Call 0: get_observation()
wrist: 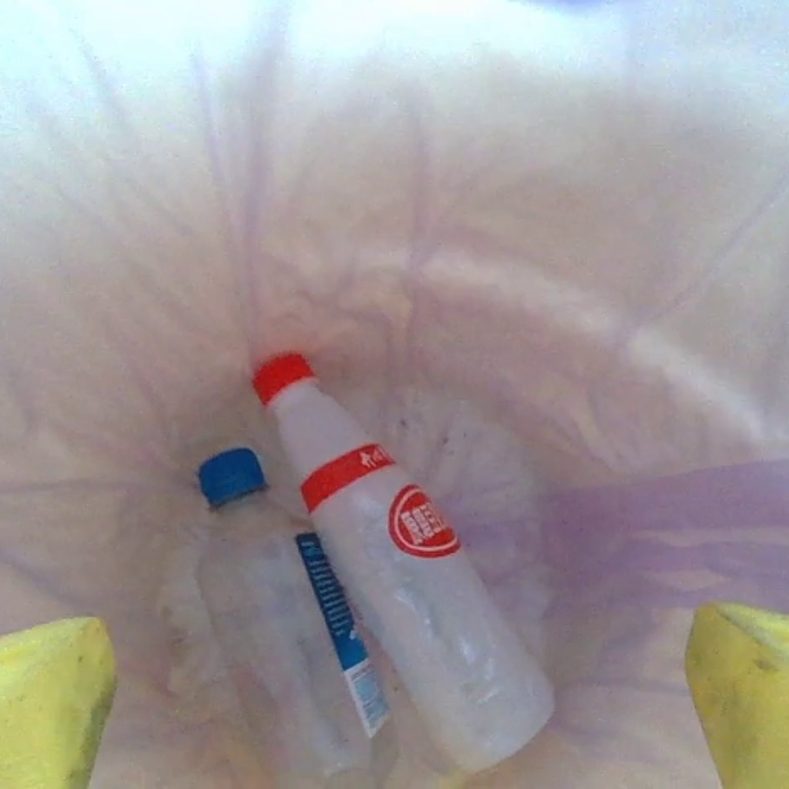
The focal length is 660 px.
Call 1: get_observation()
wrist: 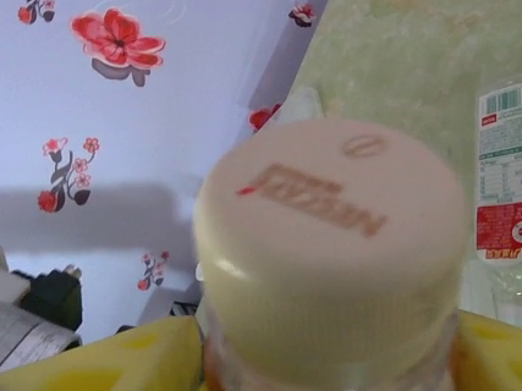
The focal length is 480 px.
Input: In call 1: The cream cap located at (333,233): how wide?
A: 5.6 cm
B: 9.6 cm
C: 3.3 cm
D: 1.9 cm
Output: C: 3.3 cm
